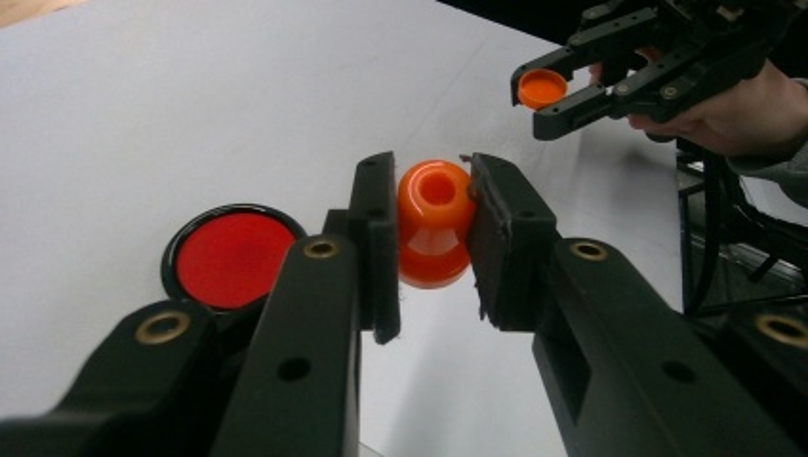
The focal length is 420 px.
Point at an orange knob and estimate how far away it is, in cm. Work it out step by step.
Location: (435, 204)
Edge pixels: (437, 160), (437, 286)
Size in the image = 286 - 160 = 126 px
Real size ≈ 3.2 cm
Depth = focal length * real size / size in the image = 420 * 3.2 / 126 = 10.7 cm
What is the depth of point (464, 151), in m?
0.301
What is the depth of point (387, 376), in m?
0.187
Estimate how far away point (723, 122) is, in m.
0.248
